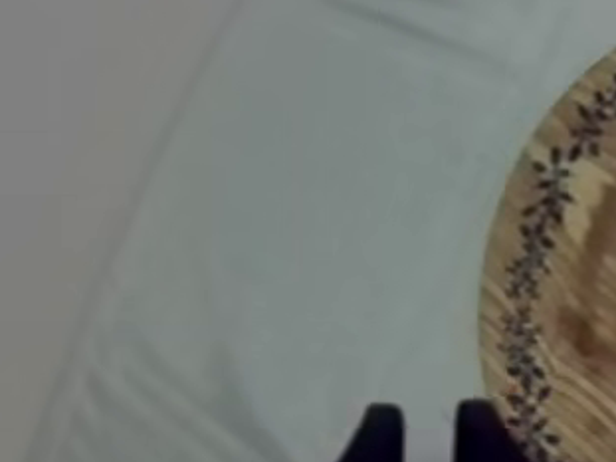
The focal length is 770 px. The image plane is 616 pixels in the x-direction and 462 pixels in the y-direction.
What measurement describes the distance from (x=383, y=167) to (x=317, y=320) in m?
0.105

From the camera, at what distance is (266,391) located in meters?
0.493

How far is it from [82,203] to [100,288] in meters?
0.065

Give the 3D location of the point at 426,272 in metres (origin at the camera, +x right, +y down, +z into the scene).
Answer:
(0.070, 0.025, 0.451)

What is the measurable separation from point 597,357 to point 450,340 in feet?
0.290

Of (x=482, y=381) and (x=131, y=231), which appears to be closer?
(x=482, y=381)

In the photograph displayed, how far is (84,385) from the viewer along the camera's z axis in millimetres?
547

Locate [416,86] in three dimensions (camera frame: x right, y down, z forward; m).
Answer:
(0.069, -0.093, 0.485)

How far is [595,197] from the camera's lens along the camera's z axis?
0.400 meters

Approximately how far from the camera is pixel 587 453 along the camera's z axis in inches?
14.59

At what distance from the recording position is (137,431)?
1.778 feet

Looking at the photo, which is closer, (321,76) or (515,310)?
(515,310)

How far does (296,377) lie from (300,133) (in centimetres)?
16.4

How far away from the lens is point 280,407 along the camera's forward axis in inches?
19.08

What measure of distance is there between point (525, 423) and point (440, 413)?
0.051m

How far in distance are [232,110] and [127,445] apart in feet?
0.839

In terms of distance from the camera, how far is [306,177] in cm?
51.2

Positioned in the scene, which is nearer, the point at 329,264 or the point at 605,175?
the point at 605,175

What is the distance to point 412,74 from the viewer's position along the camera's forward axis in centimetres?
48.8

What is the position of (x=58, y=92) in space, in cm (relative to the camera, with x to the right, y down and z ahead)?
(-16.9, -9.2, 49.1)

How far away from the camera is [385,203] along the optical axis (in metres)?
0.477
